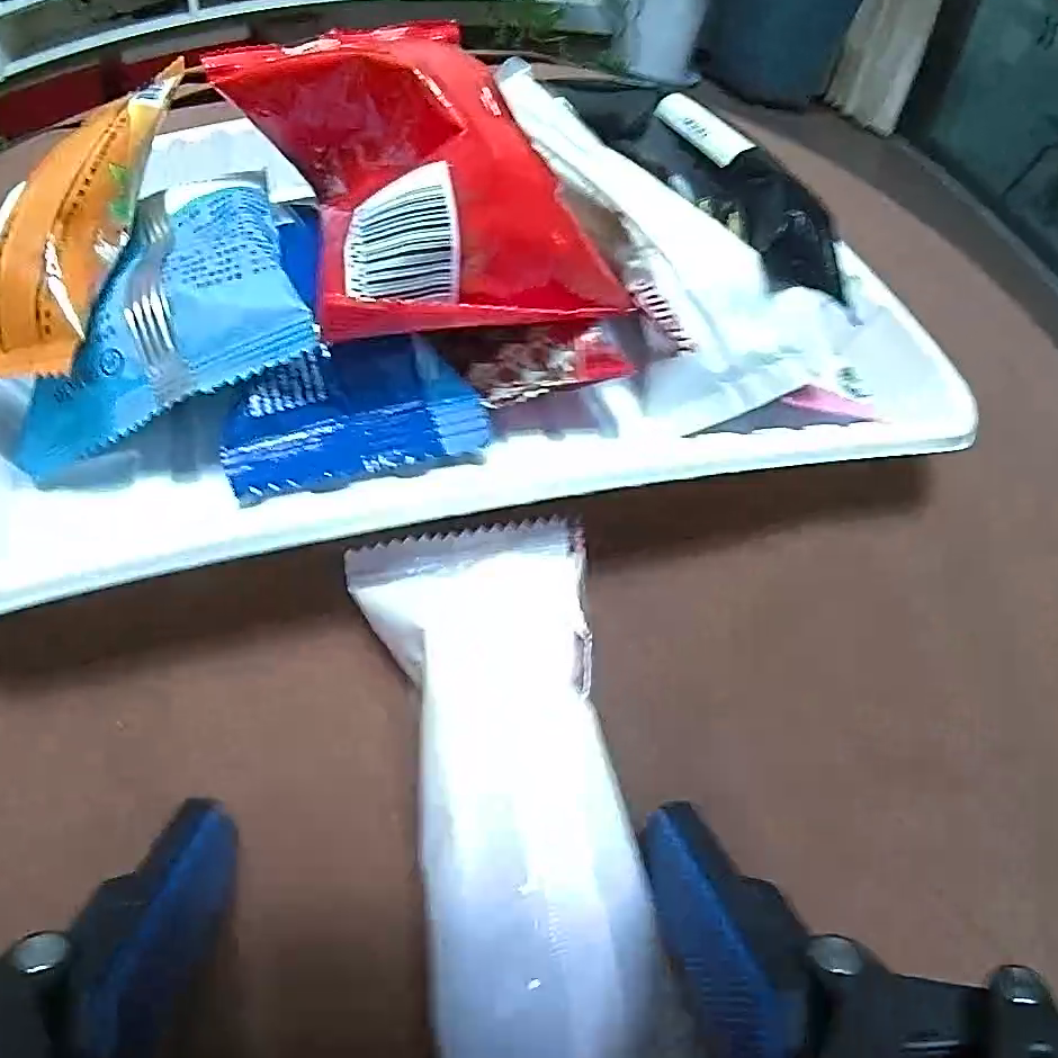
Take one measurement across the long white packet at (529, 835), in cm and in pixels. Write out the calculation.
Real size ≈ 4.0 cm
Edges: (417, 858), (628, 815)
Size in the image = √((628 - 417)² + (858 - 815)²) = 215 px
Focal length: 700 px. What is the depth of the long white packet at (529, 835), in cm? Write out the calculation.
Depth = focal length · real size / size in the image = 700 · 4.0 / 215 = 13.0 cm
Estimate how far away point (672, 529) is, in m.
0.180
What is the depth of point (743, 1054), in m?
0.071
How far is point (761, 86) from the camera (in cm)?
150.3
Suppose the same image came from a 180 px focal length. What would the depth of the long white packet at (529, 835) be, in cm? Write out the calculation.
Depth = focal length · real size / size in the image = 180 · 4.0 / 215 = 3.3 cm
